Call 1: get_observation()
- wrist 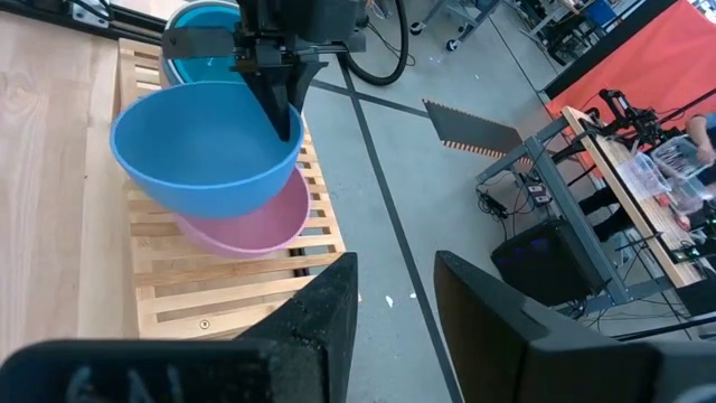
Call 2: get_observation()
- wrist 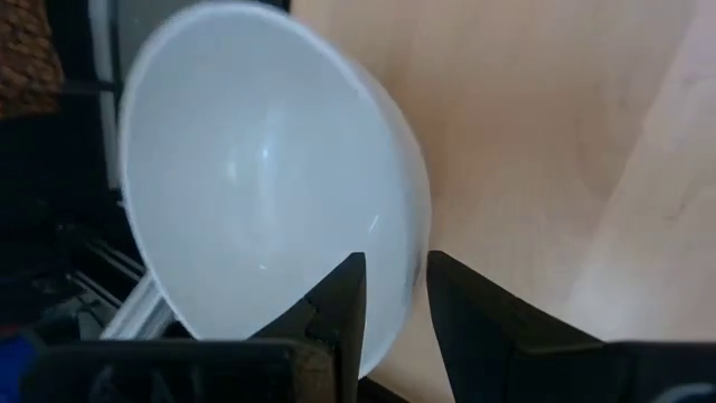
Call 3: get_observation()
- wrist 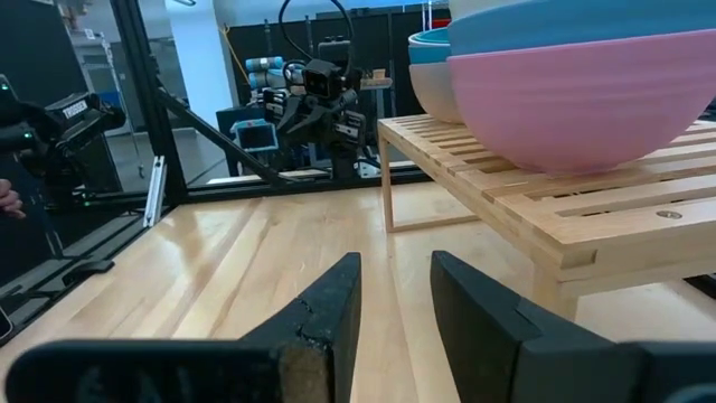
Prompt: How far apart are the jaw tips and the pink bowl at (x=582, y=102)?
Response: approx. 155 mm

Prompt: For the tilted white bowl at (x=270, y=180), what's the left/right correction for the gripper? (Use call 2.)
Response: left by 59 mm

